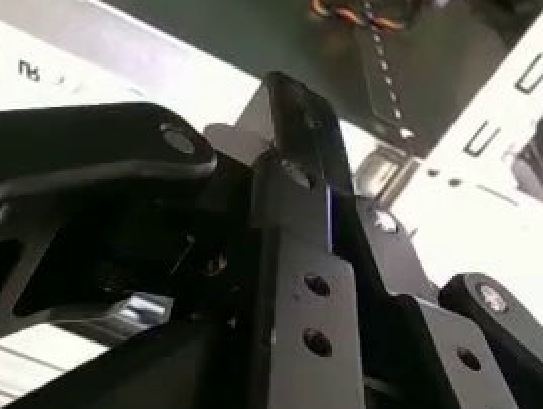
Please report the distance between the lens and the spot at pixel (228, 313). Spell it out.
Answer:
Four inches.
Please report the distance between the lens and the spot at pixel (328, 200). Spell it out.
Answer:
Five inches.
Please report the distance between the lens and the spot at pixel (354, 222). Spell it out.
Answer:
Five inches.
Please report the distance between the lens and the spot at pixel (294, 29). Spell it out.
Answer:
Ten inches.
Please report the distance between the lens and the spot at pixel (93, 111). Spell it out.
Answer:
Four inches.
